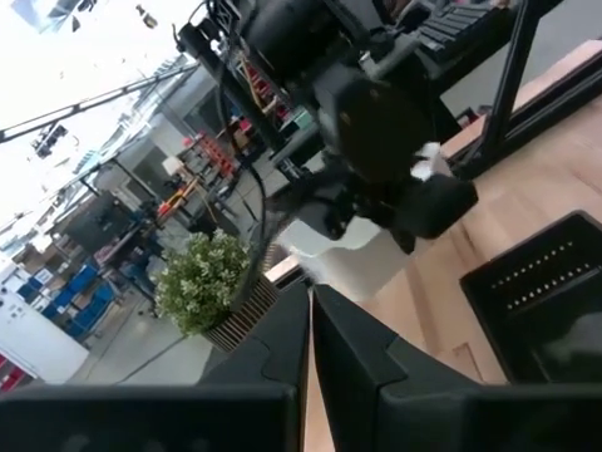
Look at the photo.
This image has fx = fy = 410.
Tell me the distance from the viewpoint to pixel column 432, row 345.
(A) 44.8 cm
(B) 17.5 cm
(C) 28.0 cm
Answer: A
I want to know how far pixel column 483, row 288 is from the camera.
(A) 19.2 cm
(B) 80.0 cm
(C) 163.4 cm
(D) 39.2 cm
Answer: D
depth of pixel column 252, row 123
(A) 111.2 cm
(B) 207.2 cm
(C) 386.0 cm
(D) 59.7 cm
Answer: A
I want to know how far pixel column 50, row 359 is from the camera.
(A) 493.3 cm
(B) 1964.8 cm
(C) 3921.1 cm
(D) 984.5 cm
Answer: A
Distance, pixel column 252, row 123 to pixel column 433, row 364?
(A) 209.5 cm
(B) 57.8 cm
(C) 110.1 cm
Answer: C
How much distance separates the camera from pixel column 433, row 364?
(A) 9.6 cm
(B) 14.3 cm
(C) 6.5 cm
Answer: C
